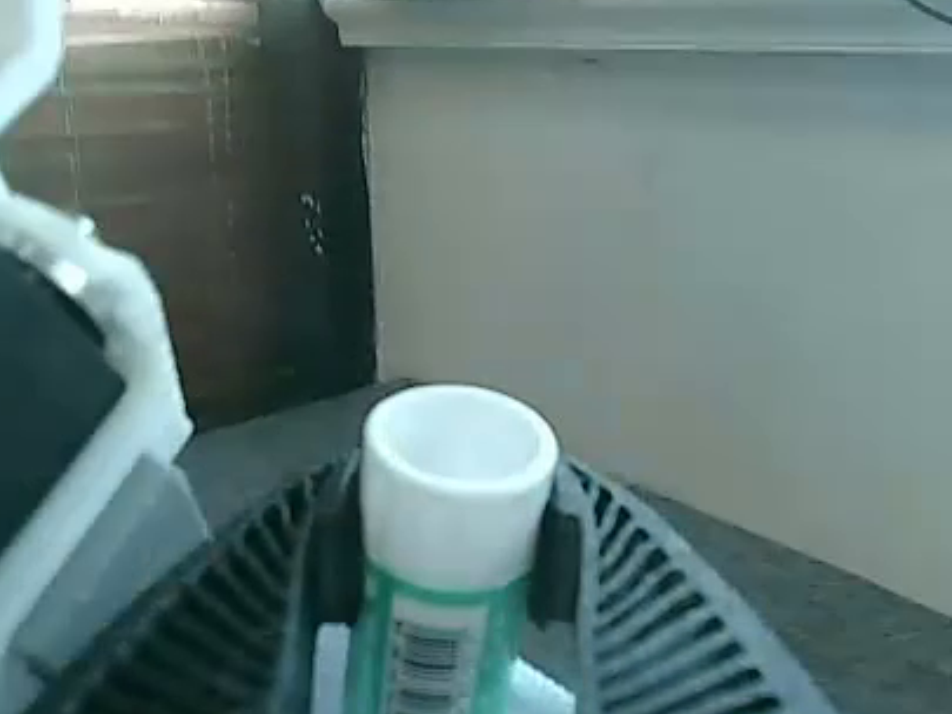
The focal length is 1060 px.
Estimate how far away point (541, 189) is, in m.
0.586
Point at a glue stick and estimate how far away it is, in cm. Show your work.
Location: (457, 459)
Endpoints: (360, 613), (521, 627)
Apparent size = √((521 − 360)² + (627 − 613)²) = 162 px
Actual size ≈ 1.8 cm
Depth = focal length × actual size ÷ apparent size = 1060 × 1.8 ÷ 162 = 11.8 cm
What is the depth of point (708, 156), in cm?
49.6
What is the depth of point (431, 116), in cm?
64.3
